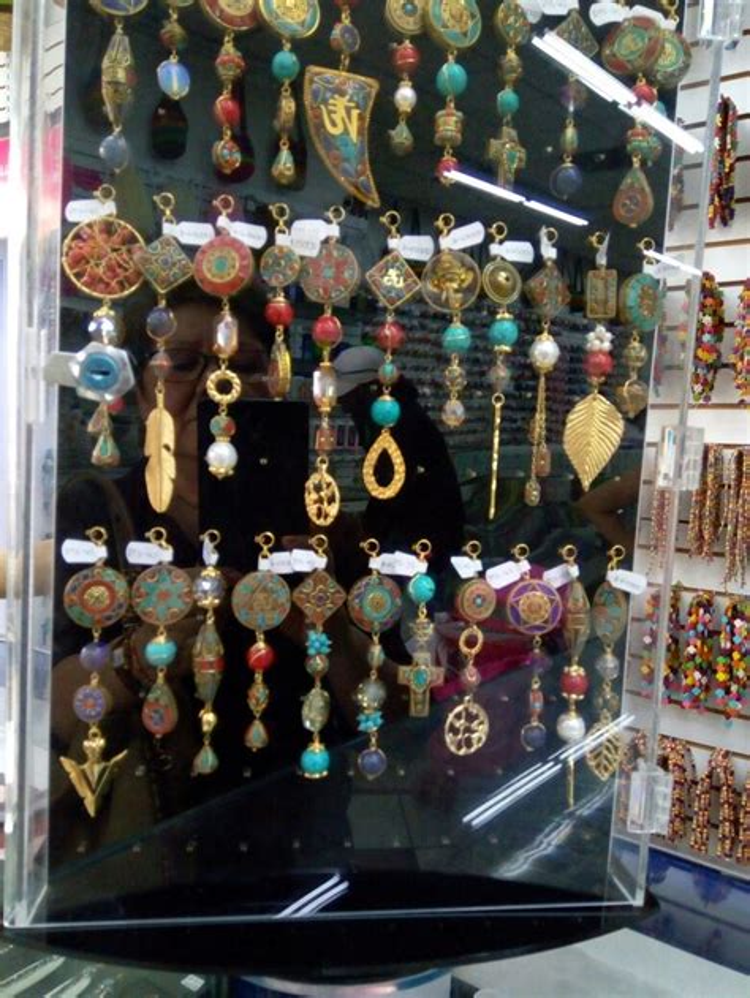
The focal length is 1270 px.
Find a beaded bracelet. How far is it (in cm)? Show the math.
Pixel: (708, 339)
Opposite edges: (703, 402), (712, 274)
Size in the image = √((712 − 703)² + (402 − 274)²) = 128 px
True size ≈ 7.5 cm
Depth = focal length × true size ÷ size in the image = 1270 × 7.5 ÷ 128 = 74.4 cm
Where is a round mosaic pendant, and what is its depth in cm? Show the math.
Pixel: (103, 258)
Opposite edges: (84, 222), (122, 296)
Size in the image = √((122 − 84)² + (296 − 222)²) = 83 px
True size ≈ 3.3 cm
Depth = focal length × true size ÷ size in the image = 1270 × 3.3 ÷ 83 = 50.5 cm
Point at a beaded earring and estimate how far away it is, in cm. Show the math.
Pixel: (500, 339)
Opposite edges: (491, 519), (500, 222)
Size in the image = √((500 − 491)² + (519 − 222)²) = 297 px
True size ≈ 13.0 cm
Depth = focal length × true size ÷ size in the image = 1270 × 13.0 ÷ 297 = 55.6 cm
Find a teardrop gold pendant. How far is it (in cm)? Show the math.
Pixel: (396, 464)
Opposite edges: (383, 497), (386, 430)
Size in the image = √((386 − 383)² + (497 − 430)²) = 67 px
True size ≈ 2.9 cm
Depth = focal length × true size ÷ size in the image = 1270 × 2.9 ÷ 67 = 55.0 cm
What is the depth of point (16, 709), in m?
0.500
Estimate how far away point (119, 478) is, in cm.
51.6
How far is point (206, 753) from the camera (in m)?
0.538
